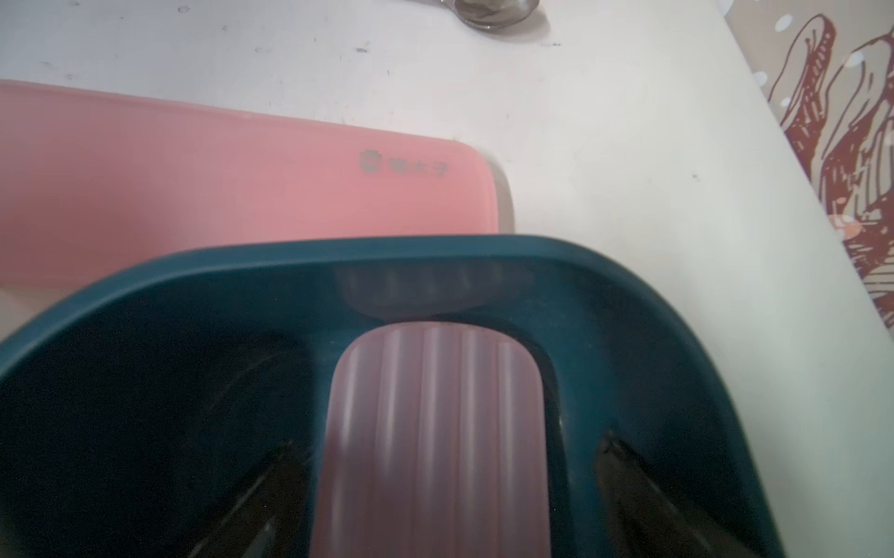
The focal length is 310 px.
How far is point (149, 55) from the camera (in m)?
0.15
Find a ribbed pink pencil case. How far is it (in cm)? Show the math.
Position in the image: (436, 387)
Edges: (324, 439), (545, 439)
Size in pixels = 545 - 324 = 221 px
Actual size ≈ 7.2 cm
Distance = focal length * actual size / size in pixels = 310 * 7.2 / 221 = 10.1 cm
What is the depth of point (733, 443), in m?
0.07
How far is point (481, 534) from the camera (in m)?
0.09
